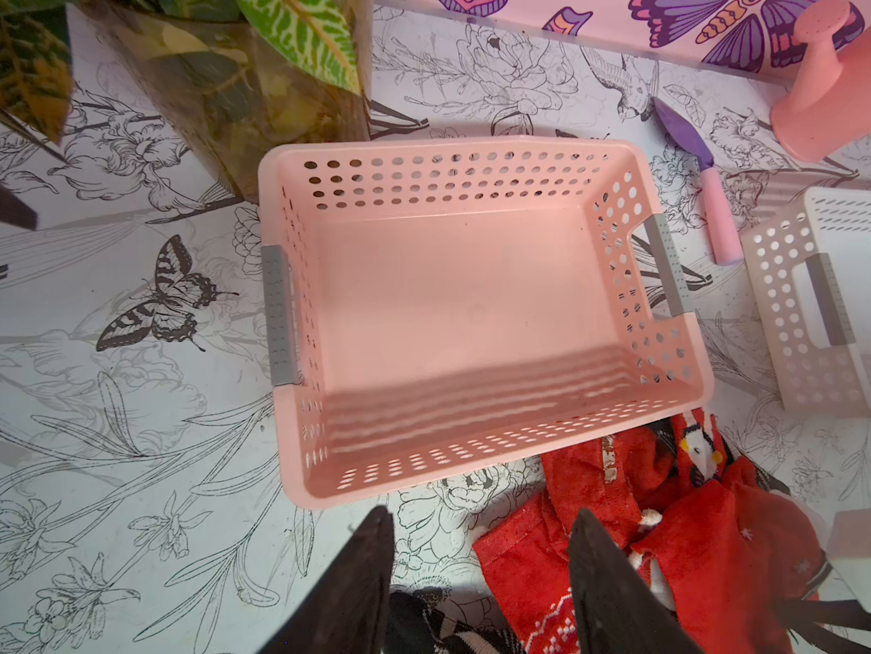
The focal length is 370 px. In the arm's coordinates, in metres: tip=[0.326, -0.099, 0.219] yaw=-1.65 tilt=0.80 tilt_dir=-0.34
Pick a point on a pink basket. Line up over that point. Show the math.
Pink basket: at (430, 148)
Going straight down, the gripper lands at: (429, 480)
Offset right in the image ≈ -0.007 m
Offset up in the image ≈ 0.209 m
Image right, in the arm's axes = (cos(yaw), sin(yaw)) = (cos(-1.65), sin(-1.65)) = (-0.079, -0.997)
Image up, in the arm's axes = (-sin(yaw), cos(yaw)) = (0.997, -0.079)
Move = offset right · image right + offset up · image up = -0.007 · (-0.079, -0.997) + 0.209 · (0.997, -0.079) = (0.209, -0.010) m
Target = tip + move = (0.326, -0.099) + (0.209, -0.010) = (0.535, -0.109) m
Length of the move = √(0.209² + (-0.010)²) = 0.209 m
Already lined up (within 0.02 m)? 0.209 ≥ 0.02, so no
